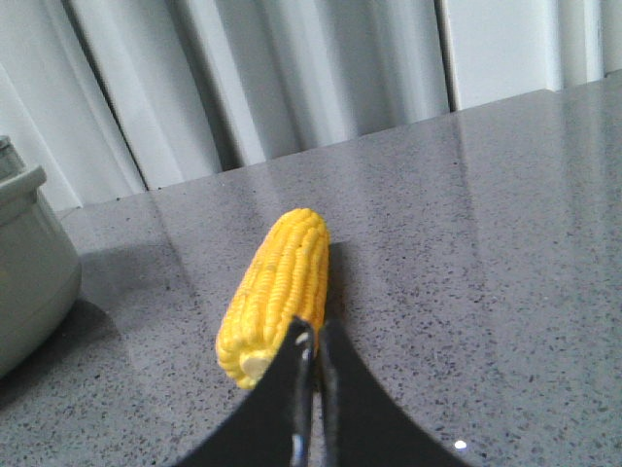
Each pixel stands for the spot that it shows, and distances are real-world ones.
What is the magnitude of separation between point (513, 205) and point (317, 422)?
23.3 cm

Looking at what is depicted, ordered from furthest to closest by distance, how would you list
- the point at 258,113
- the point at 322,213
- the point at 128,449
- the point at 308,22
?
1. the point at 258,113
2. the point at 308,22
3. the point at 322,213
4. the point at 128,449

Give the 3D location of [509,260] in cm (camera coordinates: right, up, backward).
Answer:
(11.9, -2.3, -29.3)

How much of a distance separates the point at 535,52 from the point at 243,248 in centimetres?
45.6

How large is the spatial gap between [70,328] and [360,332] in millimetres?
233

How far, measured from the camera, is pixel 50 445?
0.251m

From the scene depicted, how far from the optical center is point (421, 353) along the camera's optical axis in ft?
0.784

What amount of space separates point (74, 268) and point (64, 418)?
130 millimetres

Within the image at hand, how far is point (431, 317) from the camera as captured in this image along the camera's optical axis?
26.3 centimetres

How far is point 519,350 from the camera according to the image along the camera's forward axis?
0.224 metres

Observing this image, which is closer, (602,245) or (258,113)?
(602,245)

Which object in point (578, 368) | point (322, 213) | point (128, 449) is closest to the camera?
point (578, 368)

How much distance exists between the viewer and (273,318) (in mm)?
224

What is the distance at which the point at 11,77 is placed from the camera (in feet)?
2.053

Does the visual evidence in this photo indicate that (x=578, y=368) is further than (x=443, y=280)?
No

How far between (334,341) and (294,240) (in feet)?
0.659

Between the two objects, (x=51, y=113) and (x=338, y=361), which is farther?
(x=51, y=113)

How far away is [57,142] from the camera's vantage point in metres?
0.663

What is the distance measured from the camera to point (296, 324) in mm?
99

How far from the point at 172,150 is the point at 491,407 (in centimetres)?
57.4

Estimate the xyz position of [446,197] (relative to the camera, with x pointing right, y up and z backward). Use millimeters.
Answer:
(110, 21, -399)

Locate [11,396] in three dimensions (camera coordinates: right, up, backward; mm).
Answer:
(-192, -109, -302)

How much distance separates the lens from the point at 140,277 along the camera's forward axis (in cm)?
41.8
